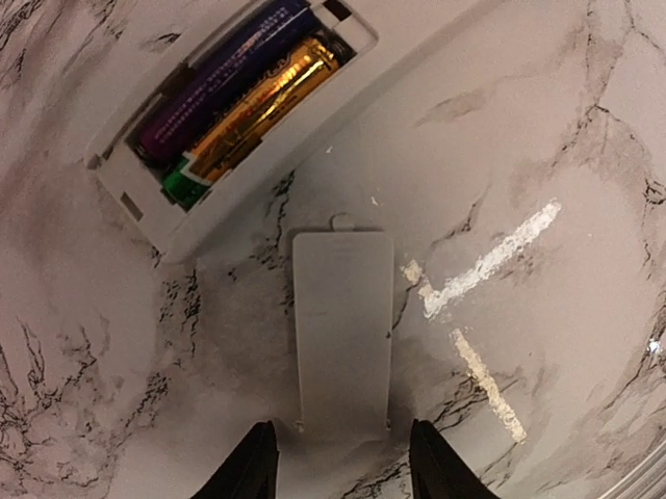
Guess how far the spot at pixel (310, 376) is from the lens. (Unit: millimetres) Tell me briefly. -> Maybe 90 mm.
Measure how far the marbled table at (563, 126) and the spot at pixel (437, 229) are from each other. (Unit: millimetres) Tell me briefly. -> Close to 48 mm.
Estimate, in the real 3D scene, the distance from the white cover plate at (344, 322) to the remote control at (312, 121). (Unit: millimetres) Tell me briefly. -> Estimated: 50 mm.
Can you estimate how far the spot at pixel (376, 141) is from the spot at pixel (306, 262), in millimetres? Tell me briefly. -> About 33 mm apart.
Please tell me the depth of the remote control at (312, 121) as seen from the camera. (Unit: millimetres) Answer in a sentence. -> I'd say 60 mm.
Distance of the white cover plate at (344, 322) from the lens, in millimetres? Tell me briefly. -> Depth: 88 mm.
